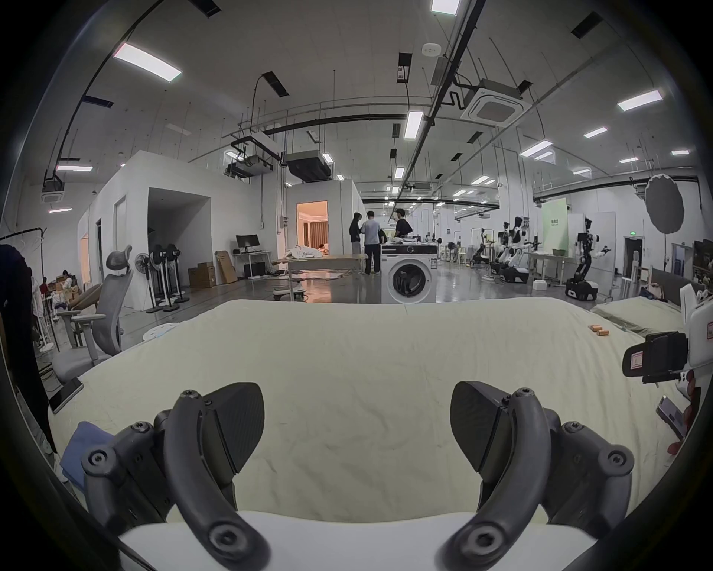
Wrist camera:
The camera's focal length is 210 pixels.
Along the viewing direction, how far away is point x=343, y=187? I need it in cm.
663.3

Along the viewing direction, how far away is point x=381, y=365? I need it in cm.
49.8

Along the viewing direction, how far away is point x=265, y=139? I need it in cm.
374.7

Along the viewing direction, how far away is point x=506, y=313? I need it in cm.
77.8

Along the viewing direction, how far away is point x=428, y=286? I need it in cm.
213.3

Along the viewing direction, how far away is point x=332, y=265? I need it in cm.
212.3

